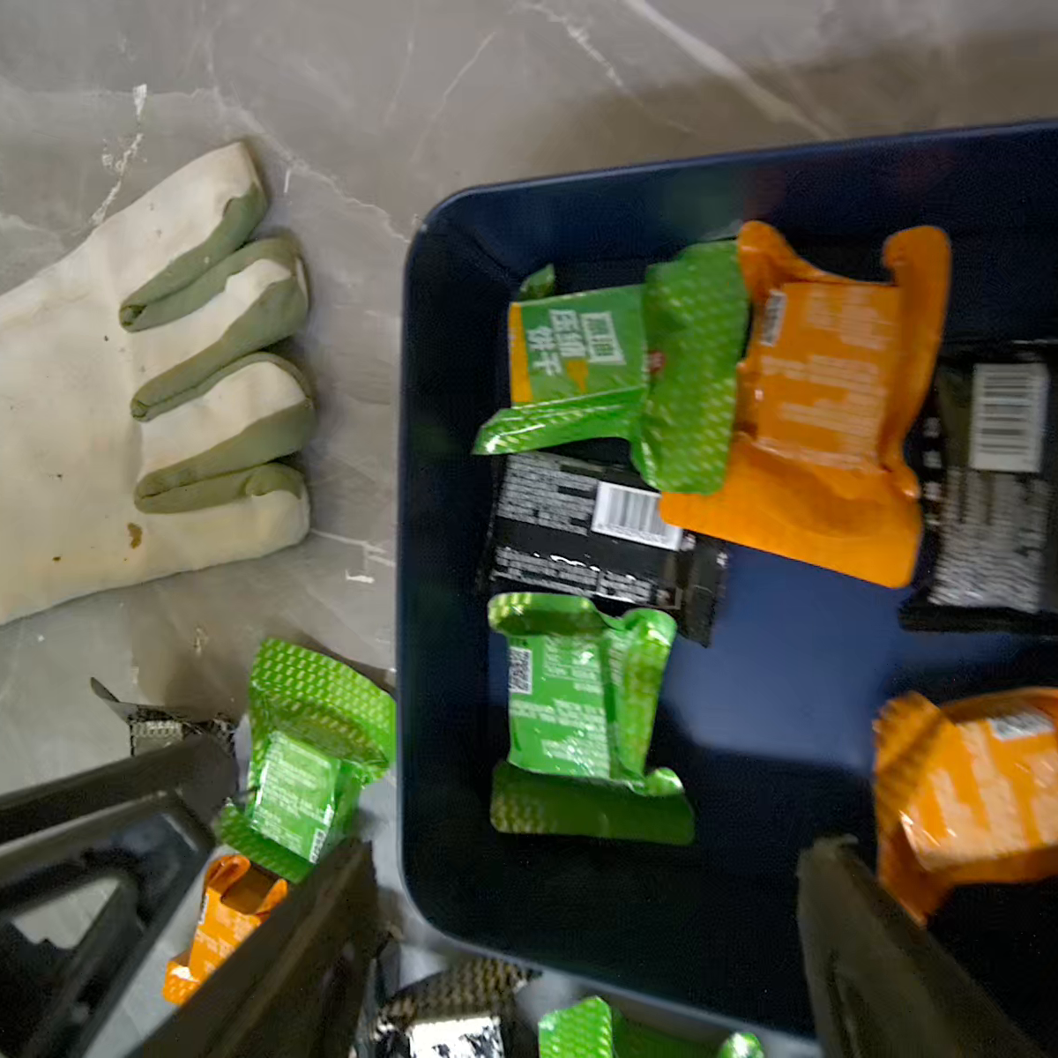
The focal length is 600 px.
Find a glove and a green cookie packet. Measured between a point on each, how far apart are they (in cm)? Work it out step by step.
Glove: at (86, 420), depth ≈ 25.4 cm
Green cookie packet: at (586, 663), depth ≈ 18.3 cm
Gap across the image ≈ 22.7 cm
Depth gap = 25.4 - 18.3 = 7.1 cm
Straight-line distance = sqrt(gap across the image^2 + depth gap^2) = sqrt(22.7^2 + 7.1^2) = 23.8 cm
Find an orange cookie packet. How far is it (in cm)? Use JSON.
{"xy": [1003, 777], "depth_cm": 15.1}
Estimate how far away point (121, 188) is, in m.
0.255
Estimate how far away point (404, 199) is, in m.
0.217
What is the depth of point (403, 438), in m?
0.163
